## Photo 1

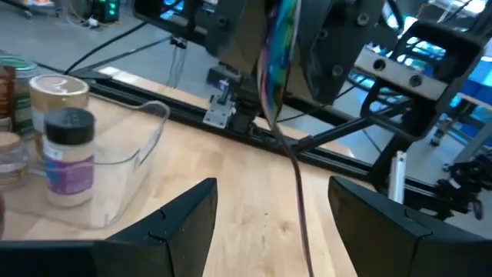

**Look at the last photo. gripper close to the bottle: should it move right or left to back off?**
right

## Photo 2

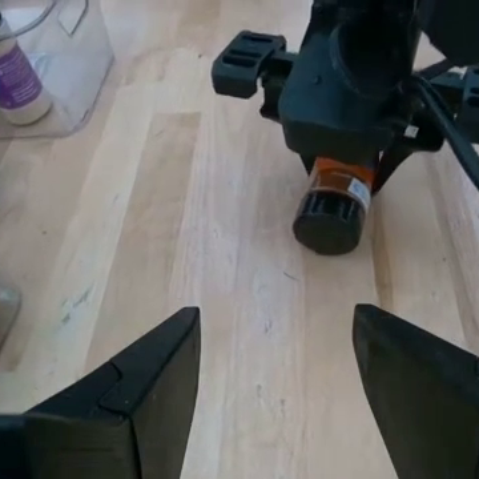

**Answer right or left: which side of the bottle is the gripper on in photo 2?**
left

